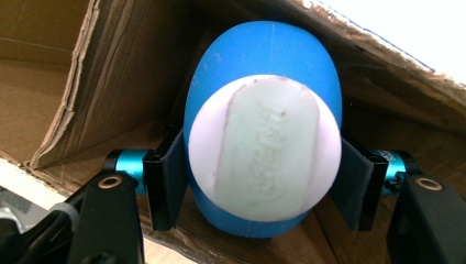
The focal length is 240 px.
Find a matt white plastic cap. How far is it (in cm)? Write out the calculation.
Position in the image: (264, 147)
Opposite edges: (264, 75), (264, 221)
Apparent size = 221 - 75 = 146 px
Real size: about 4.3 cm
Distance = focal length * real size / apparent size = 240 * 4.3 / 146 = 7.1 cm
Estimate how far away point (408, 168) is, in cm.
7.8
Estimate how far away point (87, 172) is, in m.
0.102
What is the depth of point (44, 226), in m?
0.061
